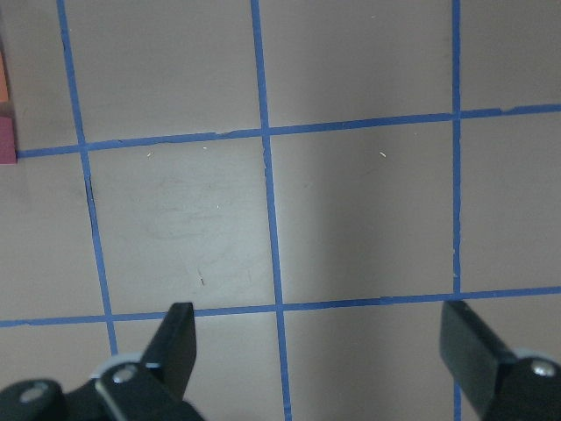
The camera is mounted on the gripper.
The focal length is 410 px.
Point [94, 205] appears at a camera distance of 55.0cm.
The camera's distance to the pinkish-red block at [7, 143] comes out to 52.7cm.
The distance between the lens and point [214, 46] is 50.9cm.
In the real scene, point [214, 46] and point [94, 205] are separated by 26.3cm, point to point.
